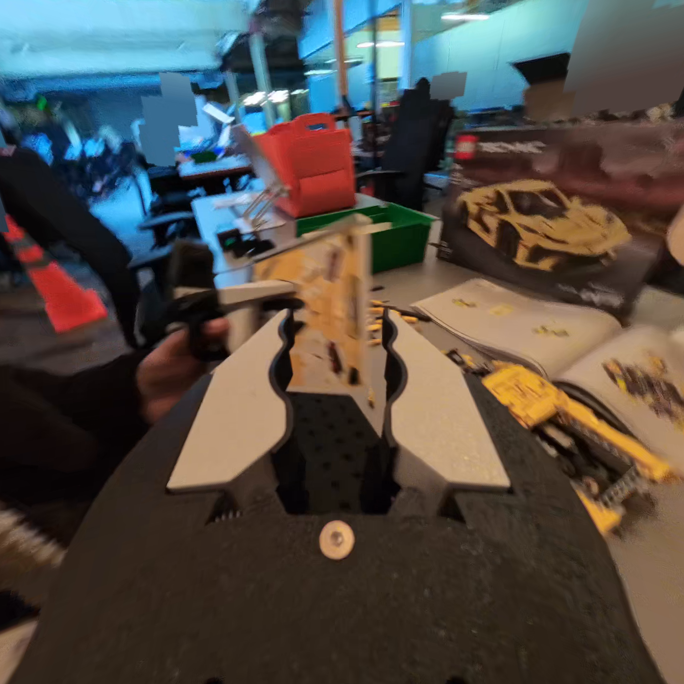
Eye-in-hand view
> Given the red bag at (314, 166) and the open instruction booklet at (518, 322), return the one farther from the camera.
The red bag
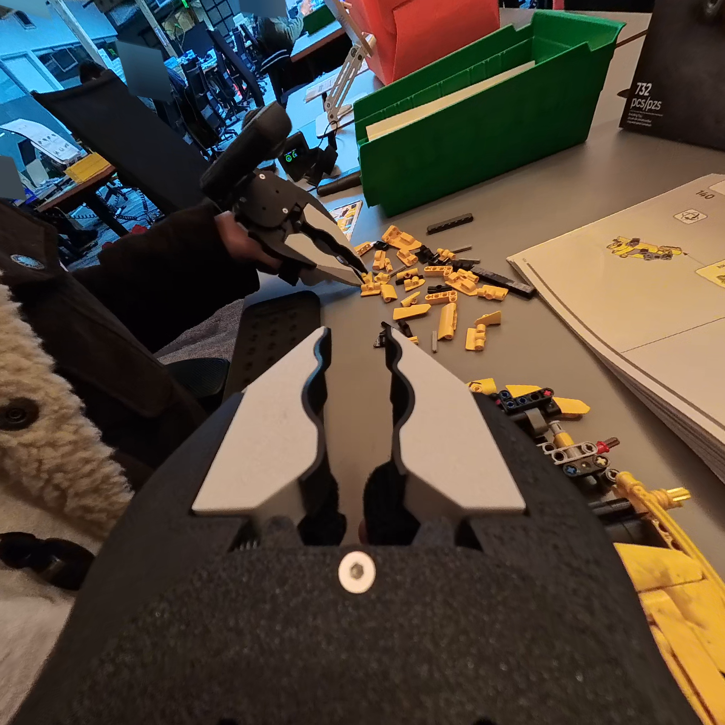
> Given the half-built yellow model at (588, 471) and the open instruction booklet at (627, 313), return the one farther from the camera.
The open instruction booklet
